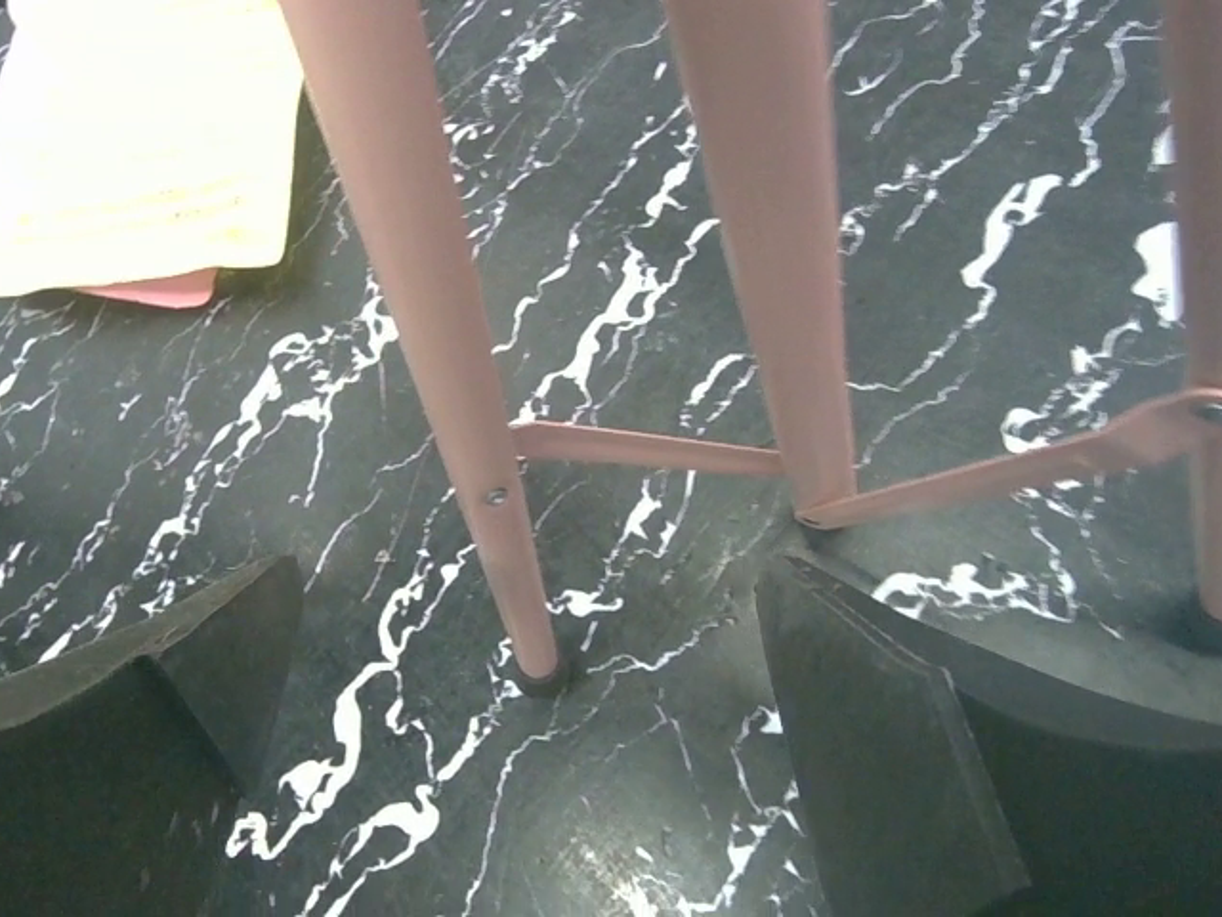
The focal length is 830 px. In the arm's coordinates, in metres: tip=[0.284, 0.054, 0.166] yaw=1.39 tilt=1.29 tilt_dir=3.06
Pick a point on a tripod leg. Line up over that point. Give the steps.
Tripod leg: pixel (426, 253)
Where the gripper would land: (677, 687)
Error right in the picture ~ 0.007 m (as if seen from straight overhead; perspective puts the point's pixel left of the landing spot)
Error up in the picture ~ 0.026 m
Picture right, in the arm's axes = (cos(yaw), sin(yaw)) = (cos(1.39), sin(1.39)) = (0.180, 0.984)
Picture up, in the arm's axes = (-sin(yaw), cos(yaw)) = (-0.984, 0.180)
Move = error right * picture right + error up * picture up = 0.007 * (0.180, 0.984) + 0.026 * (-0.984, 0.180) = (-0.024, 0.012) m
New position = tip + move = (0.284, 0.054) + (-0.024, 0.012) = (0.260, 0.066) m
Length of the move = sqrt((-0.024)**2 + 0.012**2) = 0.027 m
Lined up before the move (within 0.02 m)? 0.027 >= 0.02, so no
